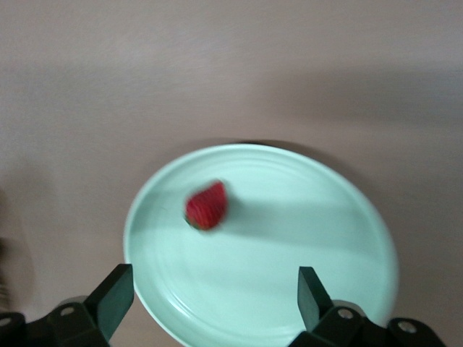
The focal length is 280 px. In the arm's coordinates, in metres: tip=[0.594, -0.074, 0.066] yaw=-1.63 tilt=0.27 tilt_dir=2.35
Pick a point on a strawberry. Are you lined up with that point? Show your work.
Strawberry: at (206, 207)
Going straight down, the gripper lands at: (235, 229)
Error right in the picture ≈ -0.017 m
Error up in the picture ≈ 0.029 m
Picture right, in the arm's axes = (cos(yaw), sin(yaw)) = (cos(-1.63), sin(-1.63)) = (-0.059, -0.998)
Picture up, in the arm's axes = (-sin(yaw), cos(yaw)) = (0.998, -0.059)
Move = error right × picture right + error up × picture up = -0.017 × (-0.059, -0.998) + 0.029 × (0.998, -0.059) = (0.030, 0.015) m
Goal = tip + move = (0.594, -0.074) + (0.030, 0.015) = (0.624, -0.059) m
Distance to move = √(0.030² + 0.015²) = 0.034 m
Lined up (within 0.02 m)? 0.034 ≥ 0.02, so no
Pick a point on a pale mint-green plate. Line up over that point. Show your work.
Pale mint-green plate: at (219, 288)
Going straight down, the gripper lands at: (235, 229)
Error right in the picture ≈ -0.015 m
Error up in the picture ≈ -0.060 m
Picture right, in the arm's axes = (cos(yaw), sin(yaw)) = (cos(-1.63), sin(-1.63)) = (-0.059, -0.998)
Picture up, in the arm's axes = (-sin(yaw), cos(yaw)) = (0.998, -0.059)
Move = error right × picture right + error up × picture up = -0.015 × (-0.059, -0.998) + (-0.060) × (0.998, -0.059) = (-0.059, 0.019) m
Goal = tip + move = (0.594, -0.074) + (-0.059, 0.019) = (0.535, -0.055) m
Distance to move = √((-0.059)² + 0.019²) = 0.062 m
Lined up to begin with (within 0.02 m)? 0.062 ≥ 0.02, so no
